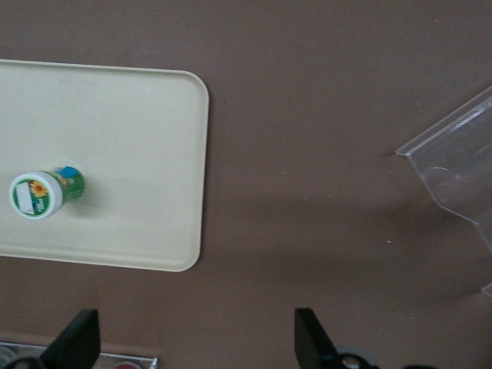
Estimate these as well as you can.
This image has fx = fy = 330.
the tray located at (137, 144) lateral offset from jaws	Left by 9.9 cm
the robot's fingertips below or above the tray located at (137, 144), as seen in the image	Below
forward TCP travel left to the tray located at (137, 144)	29.8 cm
